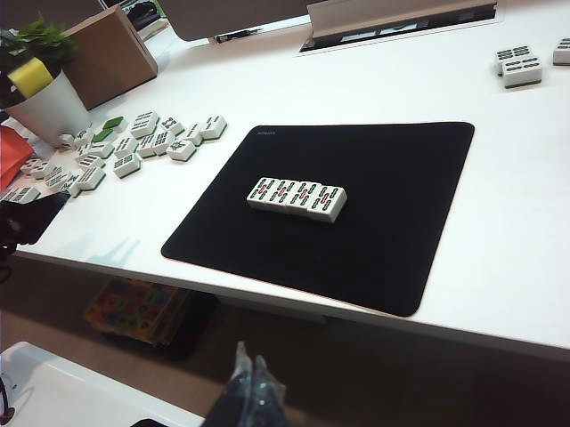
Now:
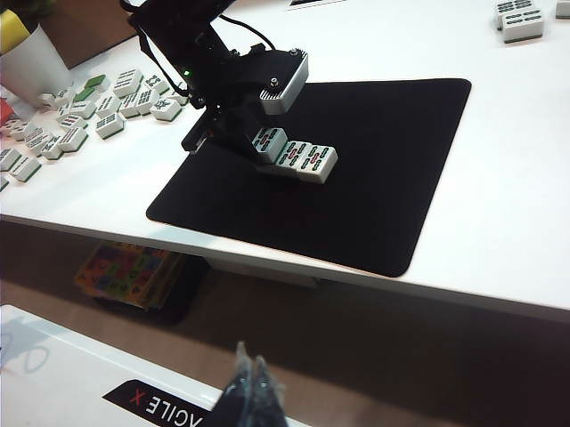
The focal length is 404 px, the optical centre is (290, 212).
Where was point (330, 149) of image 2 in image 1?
[340, 190]
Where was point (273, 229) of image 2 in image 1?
[285, 267]
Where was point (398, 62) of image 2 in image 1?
[403, 106]
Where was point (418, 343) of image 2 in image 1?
[430, 383]
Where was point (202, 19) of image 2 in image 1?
moved
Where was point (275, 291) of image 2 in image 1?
[284, 327]
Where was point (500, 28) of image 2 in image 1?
[500, 74]
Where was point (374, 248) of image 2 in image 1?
[384, 287]
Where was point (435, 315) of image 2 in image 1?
[447, 353]
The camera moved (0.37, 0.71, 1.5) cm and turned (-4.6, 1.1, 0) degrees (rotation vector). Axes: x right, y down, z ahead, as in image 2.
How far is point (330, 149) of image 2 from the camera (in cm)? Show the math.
Match in image 1: (340, 190)
Lens distortion: small
With the camera's turn undone = (340, 190) rotated by (4.6, -1.1, 0) degrees = (332, 157)
Shift in y = 157 - 149 = 8 px, too small to triangulate
Depth ~ 47.5 cm
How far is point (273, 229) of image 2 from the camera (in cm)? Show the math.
Match in image 1: (285, 267)
Lens distortion: small
With the camera's turn undone = (285, 267) rotated by (4.6, -1.1, 0) degrees = (277, 234)
Shift in y = 234 - 229 = 5 px, too small to triangulate
Depth ~ 46.1 cm
